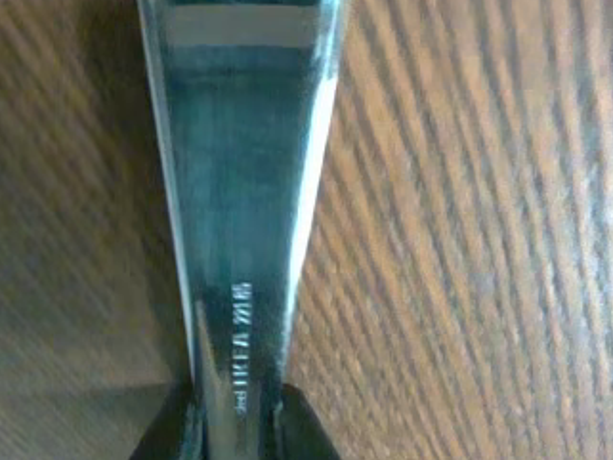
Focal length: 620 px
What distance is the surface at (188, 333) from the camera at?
9cm

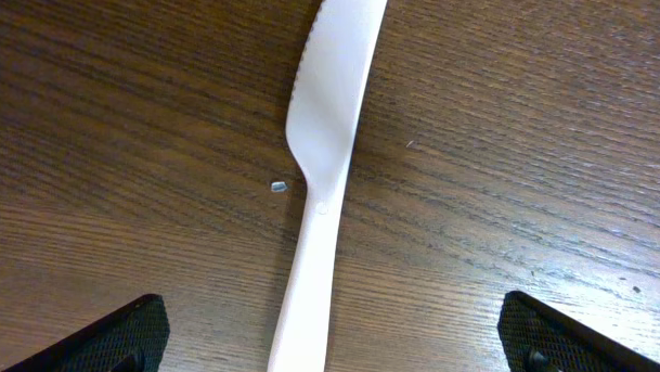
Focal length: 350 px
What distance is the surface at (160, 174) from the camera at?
12cm

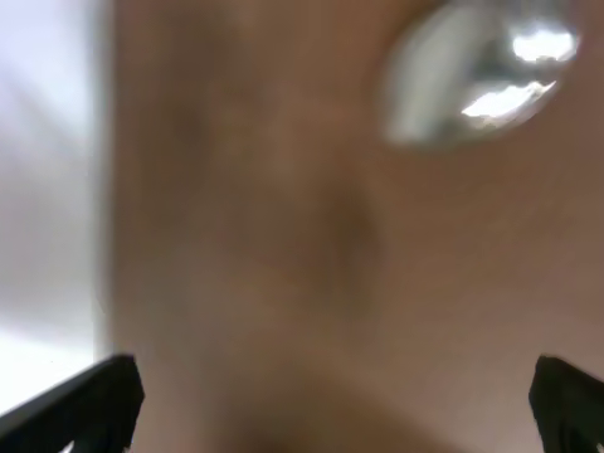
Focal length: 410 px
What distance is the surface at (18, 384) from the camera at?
32cm

